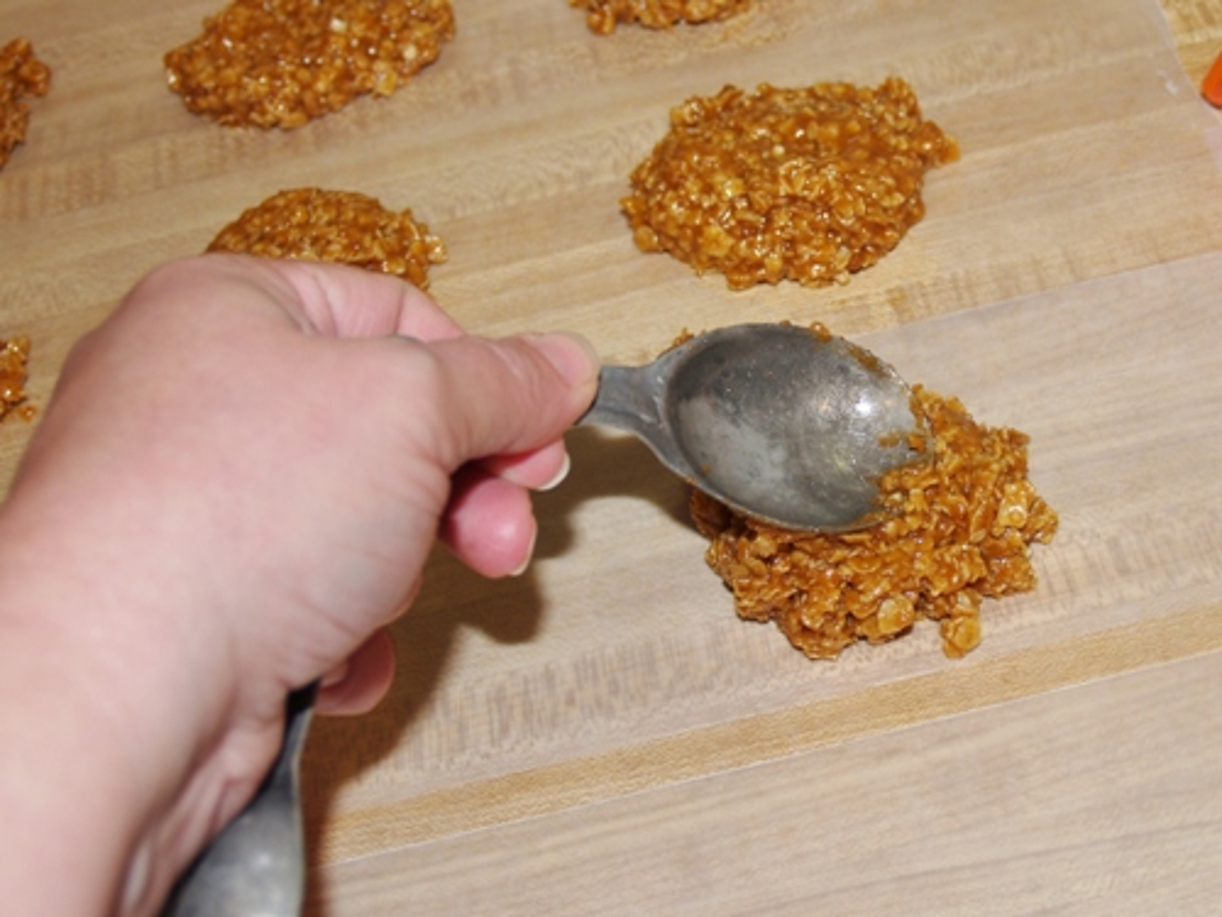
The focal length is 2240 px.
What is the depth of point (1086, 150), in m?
0.483
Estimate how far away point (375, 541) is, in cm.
34.2
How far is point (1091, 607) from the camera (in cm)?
42.5
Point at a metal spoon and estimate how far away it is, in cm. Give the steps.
Position in the image: (771, 421)
Edge pixels: (600, 387), (922, 453)
Size in pixels = √((922 − 600)² + (453 − 387)²) = 329 px
Physical size ≈ 6.2 cm
Distance = focal length × physical size ÷ size in pixels = 2240 × 6.2 ÷ 329 = 42.2 cm
